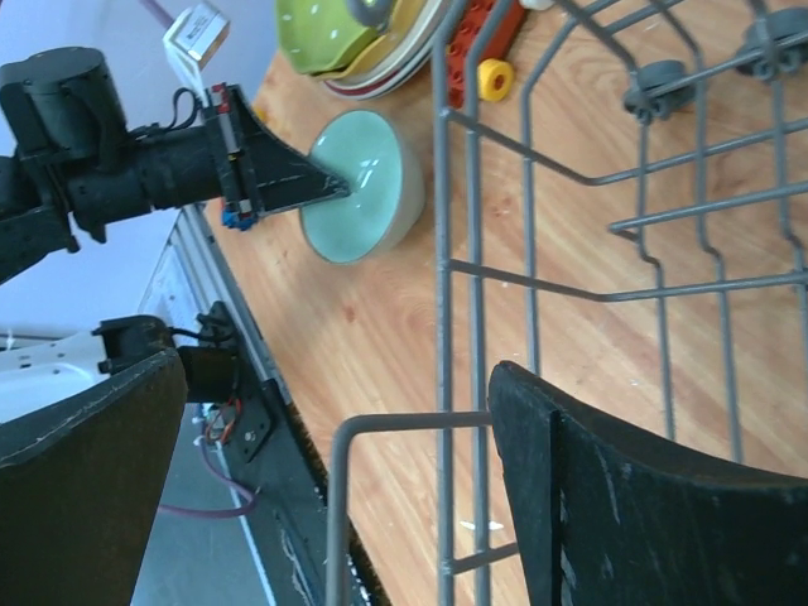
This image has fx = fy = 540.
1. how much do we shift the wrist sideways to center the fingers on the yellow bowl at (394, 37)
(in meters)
About 0.033 m right, I think.
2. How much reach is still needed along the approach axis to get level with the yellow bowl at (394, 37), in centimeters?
Close to 32.5 cm.
